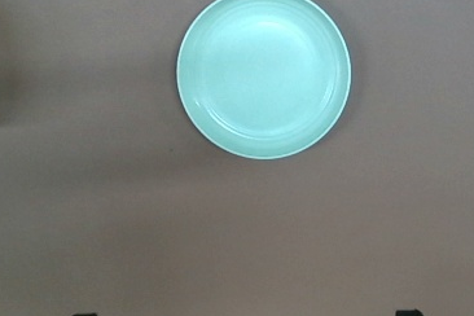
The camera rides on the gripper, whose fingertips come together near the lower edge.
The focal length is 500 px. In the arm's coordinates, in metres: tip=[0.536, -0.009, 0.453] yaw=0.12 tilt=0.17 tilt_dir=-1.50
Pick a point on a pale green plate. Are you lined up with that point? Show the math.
Pale green plate: at (263, 73)
Where the gripper would land: (279, 69)
Error right in the image ≈ -0.020 m
Error up in the image ≈ -0.004 m
Image right, in the arm's axes = (cos(yaw), sin(yaw)) = (cos(0.12), sin(0.12)) = (0.993, 0.120)
Image up, in the arm's axes = (-sin(yaw), cos(yaw)) = (-0.120, 0.993)
Move = error right × image right + error up × image up = -0.020 × (0.993, 0.120) + (-0.004) × (-0.120, 0.993) = (-0.019, -0.006) m
Target = tip + move = (0.536, -0.009) + (-0.019, -0.006) = (0.517, -0.015) m
Distance to move = √((-0.019)² + (-0.006)²) = 0.01992 m
Lined up (within 0.02 m)? 0.01992 < 0.02, so yes
